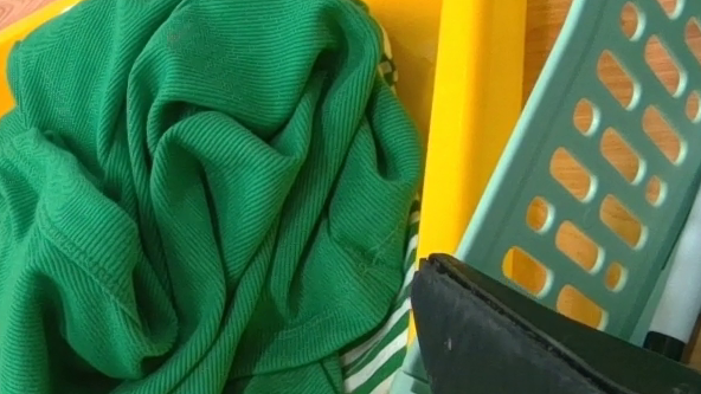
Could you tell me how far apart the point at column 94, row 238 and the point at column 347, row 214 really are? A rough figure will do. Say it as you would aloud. Nine centimetres.
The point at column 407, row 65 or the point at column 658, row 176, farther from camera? The point at column 407, row 65.
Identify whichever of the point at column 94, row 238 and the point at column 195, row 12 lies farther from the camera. The point at column 195, row 12.
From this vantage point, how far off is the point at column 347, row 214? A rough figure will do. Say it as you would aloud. Twenty-six centimetres.
